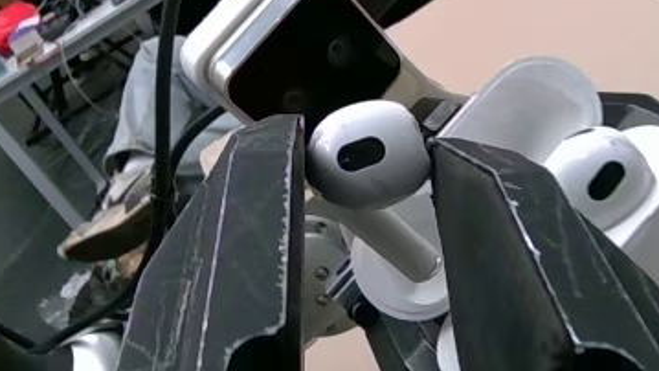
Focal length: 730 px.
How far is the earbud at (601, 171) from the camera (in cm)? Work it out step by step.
Actual size ≈ 1.5 cm
Opposite edges: (575, 134), (630, 212)
Apparent size = √((630 - 575)² + (212 - 134)²) = 95 px
Distance = focal length × actual size / apparent size = 730 × 1.5 / 95 = 11.5 cm
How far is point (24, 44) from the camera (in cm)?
156.7
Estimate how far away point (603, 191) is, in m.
0.12
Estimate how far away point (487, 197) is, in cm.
7.8
